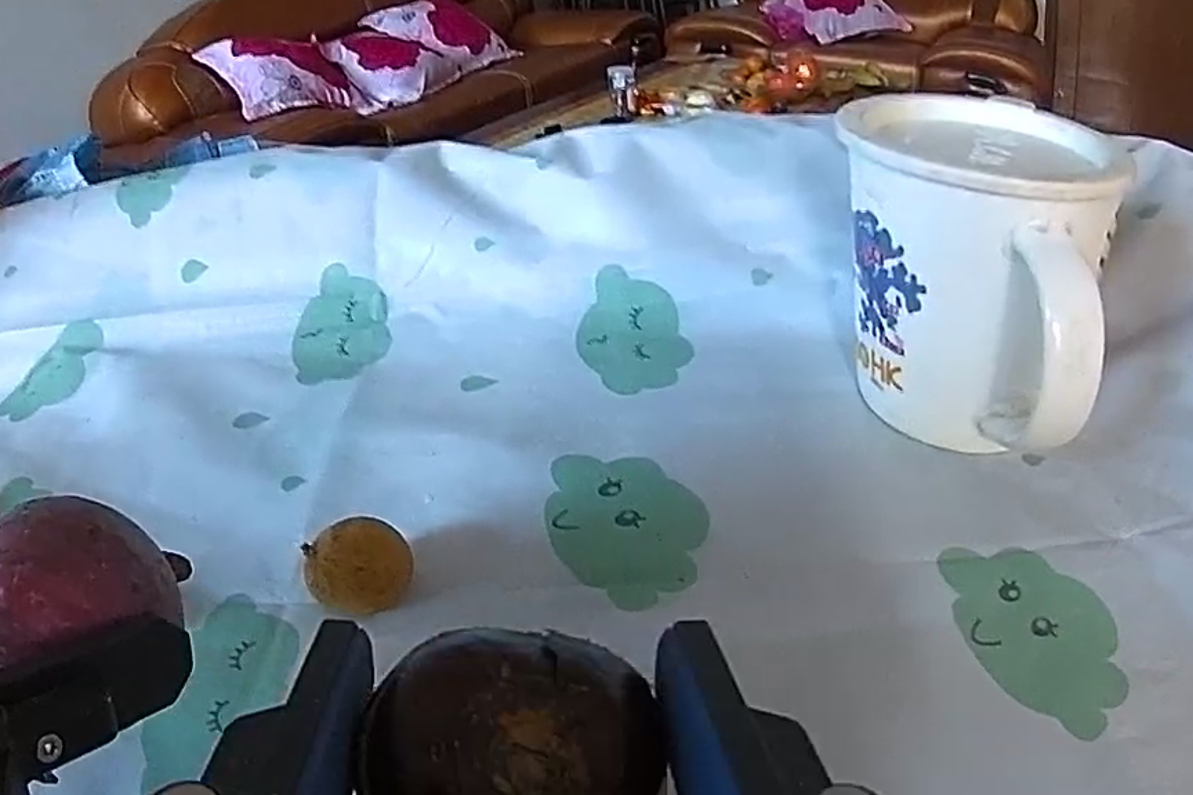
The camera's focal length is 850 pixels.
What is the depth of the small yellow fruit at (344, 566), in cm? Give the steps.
Actual size ~ 2.9 cm
Edges: (302, 569), (411, 563)
Apparent size = sqrt((411 - 302)**2 + (569 - 563)**2) = 109 px
Distance from the camera = focal length * actual size / apparent size = 850 * 2.9 / 109 = 22.6 cm
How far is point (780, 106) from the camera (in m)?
1.795
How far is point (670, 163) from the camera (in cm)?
34.8
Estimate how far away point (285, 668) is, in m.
0.205
